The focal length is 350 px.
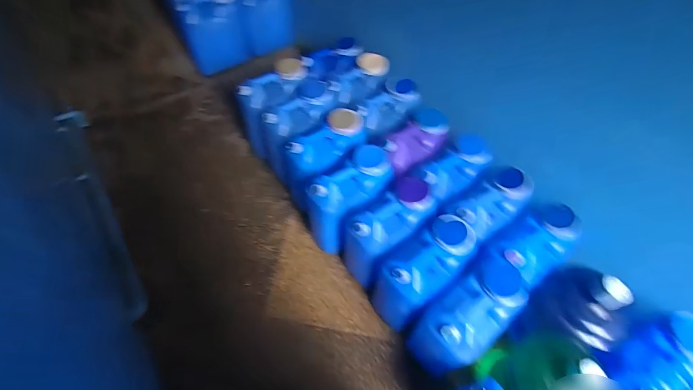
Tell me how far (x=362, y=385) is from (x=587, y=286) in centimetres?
79.6

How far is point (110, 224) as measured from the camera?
1.452 meters

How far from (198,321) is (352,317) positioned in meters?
0.612

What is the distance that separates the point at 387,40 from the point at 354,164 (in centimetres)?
69.0

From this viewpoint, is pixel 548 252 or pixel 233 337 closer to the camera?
pixel 548 252

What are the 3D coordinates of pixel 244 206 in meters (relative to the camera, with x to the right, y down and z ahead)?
(-0.475, 0.053, 1.625)

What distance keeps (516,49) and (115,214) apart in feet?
5.592

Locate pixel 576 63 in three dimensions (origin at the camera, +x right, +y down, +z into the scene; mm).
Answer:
(699, -398, 1057)

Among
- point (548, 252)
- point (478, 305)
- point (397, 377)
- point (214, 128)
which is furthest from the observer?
point (214, 128)

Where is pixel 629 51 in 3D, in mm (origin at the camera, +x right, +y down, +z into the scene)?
(733, -373, 902)

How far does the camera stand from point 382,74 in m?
1.650

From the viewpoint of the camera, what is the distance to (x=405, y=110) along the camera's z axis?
1.510 m

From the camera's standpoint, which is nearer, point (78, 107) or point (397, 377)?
point (397, 377)

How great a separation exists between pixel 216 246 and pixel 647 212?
152.5 centimetres

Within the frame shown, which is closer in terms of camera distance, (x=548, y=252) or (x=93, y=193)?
(x=548, y=252)

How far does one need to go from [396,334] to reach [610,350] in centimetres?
66.4

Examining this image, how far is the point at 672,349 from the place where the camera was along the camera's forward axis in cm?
96.1

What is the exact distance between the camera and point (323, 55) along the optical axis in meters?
1.682

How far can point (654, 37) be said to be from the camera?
0.835m

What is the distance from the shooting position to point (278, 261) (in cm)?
144.4

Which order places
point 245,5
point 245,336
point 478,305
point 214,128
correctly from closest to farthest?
point 478,305
point 245,336
point 214,128
point 245,5

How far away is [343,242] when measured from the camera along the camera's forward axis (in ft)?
4.409

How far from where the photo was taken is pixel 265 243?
1.553m
